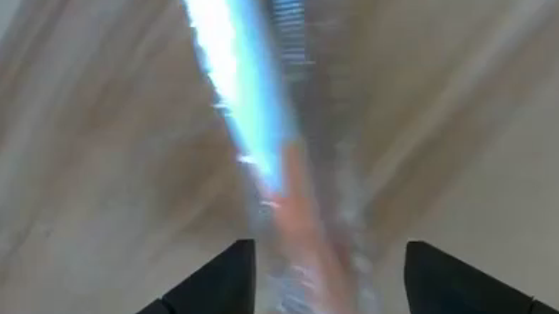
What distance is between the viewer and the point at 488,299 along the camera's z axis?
2.82 inches

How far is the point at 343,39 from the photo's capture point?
10.0cm

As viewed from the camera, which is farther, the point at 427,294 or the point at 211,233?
the point at 211,233

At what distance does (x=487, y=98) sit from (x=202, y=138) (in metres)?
0.067

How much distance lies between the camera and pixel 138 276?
0.117 meters

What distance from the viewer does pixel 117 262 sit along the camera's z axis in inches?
4.53

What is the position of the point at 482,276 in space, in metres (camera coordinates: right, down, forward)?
(0.037, 0.022, 0.081)

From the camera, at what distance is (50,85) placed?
10.0 cm

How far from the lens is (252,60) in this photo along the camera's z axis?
0.317 ft

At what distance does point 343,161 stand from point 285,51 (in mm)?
29

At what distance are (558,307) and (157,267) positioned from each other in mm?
114

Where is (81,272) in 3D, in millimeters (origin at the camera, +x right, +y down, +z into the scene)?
(-50, 29, 116)

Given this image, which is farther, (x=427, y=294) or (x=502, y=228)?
(x=502, y=228)

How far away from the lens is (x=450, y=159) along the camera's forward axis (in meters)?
0.112

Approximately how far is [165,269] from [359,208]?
0.052 meters

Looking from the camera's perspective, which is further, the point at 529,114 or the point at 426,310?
the point at 529,114

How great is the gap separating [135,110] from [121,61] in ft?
0.035

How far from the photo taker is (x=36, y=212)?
109 mm

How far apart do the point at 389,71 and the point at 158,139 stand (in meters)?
0.054

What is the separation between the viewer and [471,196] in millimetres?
116

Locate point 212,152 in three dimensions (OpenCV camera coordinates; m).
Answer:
(-0.015, -0.001, 0.107)
